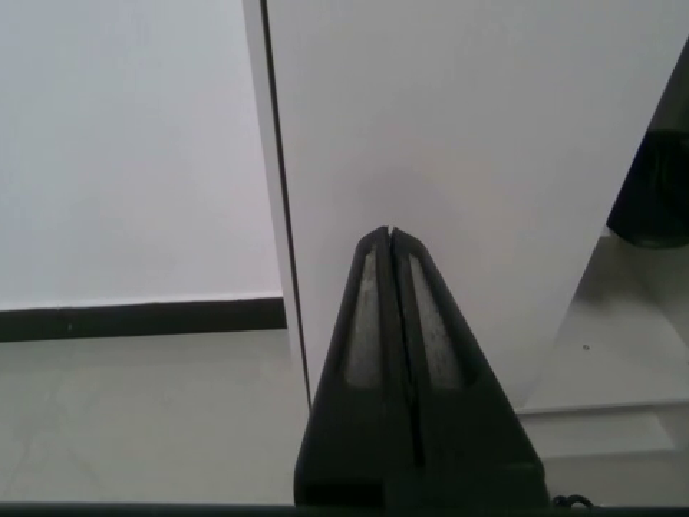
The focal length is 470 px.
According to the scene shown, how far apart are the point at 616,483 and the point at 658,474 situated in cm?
5.8

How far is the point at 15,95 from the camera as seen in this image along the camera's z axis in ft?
1.634

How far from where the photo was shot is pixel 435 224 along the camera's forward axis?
31.0 centimetres

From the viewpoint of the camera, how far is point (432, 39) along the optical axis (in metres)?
0.232

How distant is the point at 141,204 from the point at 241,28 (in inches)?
10.09

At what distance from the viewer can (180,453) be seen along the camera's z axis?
60.1 centimetres

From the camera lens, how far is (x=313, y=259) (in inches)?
12.46

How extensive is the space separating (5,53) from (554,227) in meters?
0.536

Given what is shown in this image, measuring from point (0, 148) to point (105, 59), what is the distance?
6.92 inches

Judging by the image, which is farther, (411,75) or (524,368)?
(524,368)

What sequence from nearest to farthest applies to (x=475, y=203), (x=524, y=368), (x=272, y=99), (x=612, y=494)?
1. (x=272, y=99)
2. (x=475, y=203)
3. (x=524, y=368)
4. (x=612, y=494)

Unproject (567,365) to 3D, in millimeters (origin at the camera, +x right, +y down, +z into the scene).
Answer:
(256, 123, 534)

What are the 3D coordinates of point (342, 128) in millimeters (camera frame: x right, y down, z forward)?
(-1, -71, 258)

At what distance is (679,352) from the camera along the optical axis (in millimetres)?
539

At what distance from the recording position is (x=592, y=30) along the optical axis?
23.7 centimetres

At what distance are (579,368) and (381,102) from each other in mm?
429

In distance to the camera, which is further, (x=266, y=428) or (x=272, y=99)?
(x=266, y=428)

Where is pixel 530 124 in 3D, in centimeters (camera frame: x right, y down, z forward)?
(10.6, -7.7, 26.8)

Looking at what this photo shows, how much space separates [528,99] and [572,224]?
4.18 inches

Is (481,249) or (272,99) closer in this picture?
(272,99)

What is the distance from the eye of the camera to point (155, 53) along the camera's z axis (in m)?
0.476

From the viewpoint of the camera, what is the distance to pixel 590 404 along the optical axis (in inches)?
19.67

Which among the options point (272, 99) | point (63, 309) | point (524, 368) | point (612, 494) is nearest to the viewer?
point (272, 99)
